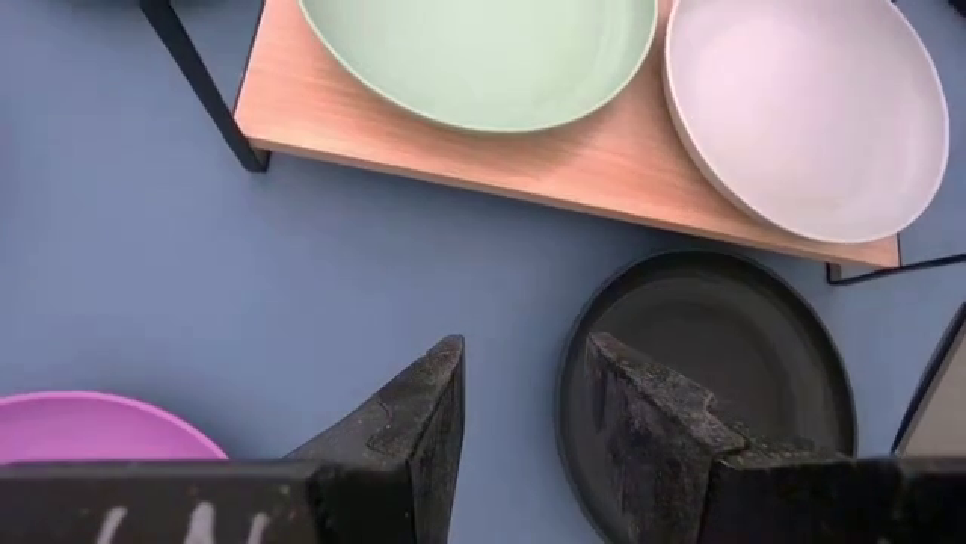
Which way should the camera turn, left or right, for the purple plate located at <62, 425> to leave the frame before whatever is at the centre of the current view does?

right

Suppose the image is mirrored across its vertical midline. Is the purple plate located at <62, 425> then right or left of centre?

right

